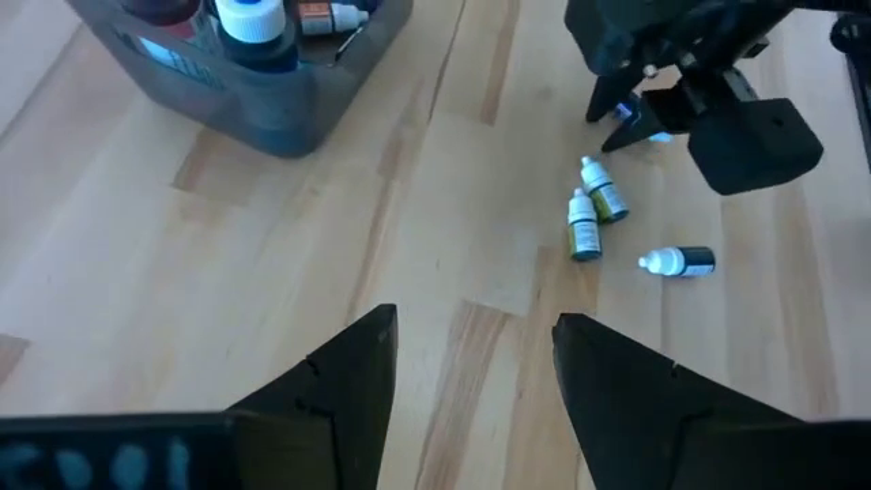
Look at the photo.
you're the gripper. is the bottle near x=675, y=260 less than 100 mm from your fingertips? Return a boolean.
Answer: False
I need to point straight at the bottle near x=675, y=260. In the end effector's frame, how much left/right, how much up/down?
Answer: 140 mm to the right and 47 mm down
